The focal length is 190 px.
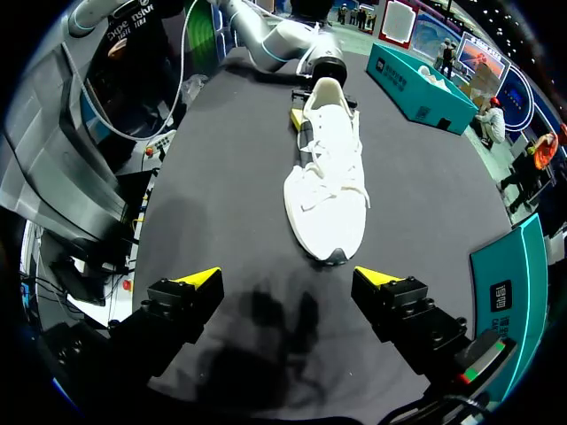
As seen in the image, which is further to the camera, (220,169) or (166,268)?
(220,169)

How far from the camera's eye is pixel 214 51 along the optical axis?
2.246 m

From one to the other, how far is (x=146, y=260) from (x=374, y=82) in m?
0.820

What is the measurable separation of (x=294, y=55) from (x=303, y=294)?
0.535 meters

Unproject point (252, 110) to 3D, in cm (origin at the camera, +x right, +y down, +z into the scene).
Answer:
(-8.3, -21.8, 39.4)

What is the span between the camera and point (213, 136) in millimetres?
349

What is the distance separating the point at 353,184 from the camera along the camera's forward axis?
0.721 ft

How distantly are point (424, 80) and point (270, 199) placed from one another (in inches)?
19.36

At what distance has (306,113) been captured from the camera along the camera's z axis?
10.21 inches

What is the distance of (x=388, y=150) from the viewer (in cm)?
35.0

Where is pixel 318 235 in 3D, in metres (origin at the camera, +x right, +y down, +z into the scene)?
(0.035, 0.035, 0.208)

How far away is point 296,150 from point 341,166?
131 mm

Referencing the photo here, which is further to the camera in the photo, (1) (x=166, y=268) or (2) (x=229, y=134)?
(2) (x=229, y=134)

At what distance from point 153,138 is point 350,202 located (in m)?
0.872

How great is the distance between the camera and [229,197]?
0.922 ft

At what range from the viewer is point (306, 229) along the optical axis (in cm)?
21.7

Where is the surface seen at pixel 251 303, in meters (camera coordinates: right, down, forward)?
(-0.045, 0.125, 0.208)

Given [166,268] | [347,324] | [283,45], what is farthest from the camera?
[283,45]

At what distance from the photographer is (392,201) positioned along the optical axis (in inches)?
11.34

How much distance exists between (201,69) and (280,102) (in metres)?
3.106

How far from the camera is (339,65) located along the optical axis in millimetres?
274

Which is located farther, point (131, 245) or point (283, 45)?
point (131, 245)

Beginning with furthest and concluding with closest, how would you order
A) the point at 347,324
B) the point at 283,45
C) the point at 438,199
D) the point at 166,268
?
1. the point at 283,45
2. the point at 438,199
3. the point at 166,268
4. the point at 347,324
